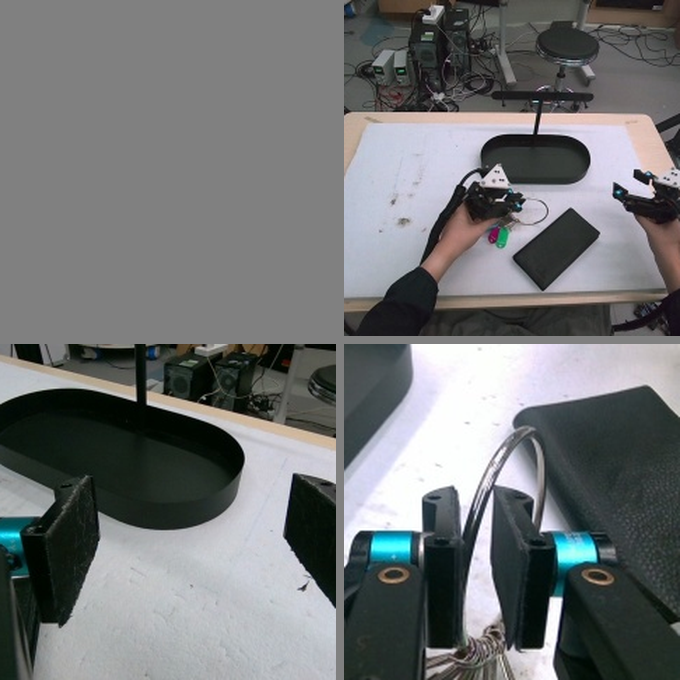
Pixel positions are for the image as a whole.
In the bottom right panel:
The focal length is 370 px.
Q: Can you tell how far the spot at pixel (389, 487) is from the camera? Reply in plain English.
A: The spot at pixel (389, 487) sits 8 inches from the camera.
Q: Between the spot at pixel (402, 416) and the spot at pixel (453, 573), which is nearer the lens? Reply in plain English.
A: For the spot at pixel (453, 573) versus the spot at pixel (402, 416), closer to the camera is the spot at pixel (453, 573).
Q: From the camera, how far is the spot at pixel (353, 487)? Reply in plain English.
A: The z-distance from the camera to the spot at pixel (353, 487) is 8 inches.
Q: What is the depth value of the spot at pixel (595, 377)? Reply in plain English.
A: The spot at pixel (595, 377) has a depth from the camera of 11 inches.
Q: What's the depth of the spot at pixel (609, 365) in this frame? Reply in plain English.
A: The distance between the lens and the spot at pixel (609, 365) is 12 inches.
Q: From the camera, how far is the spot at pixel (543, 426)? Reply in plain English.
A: The depth of the spot at pixel (543, 426) is 9 inches.
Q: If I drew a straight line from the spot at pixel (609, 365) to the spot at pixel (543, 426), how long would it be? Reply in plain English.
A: From the spot at pixel (609, 365) to the spot at pixel (543, 426) it is 5 inches.
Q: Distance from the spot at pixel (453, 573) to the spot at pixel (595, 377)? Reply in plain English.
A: The 3D distance between the spot at pixel (595, 377) and the spot at pixel (453, 573) comes to 10 inches.
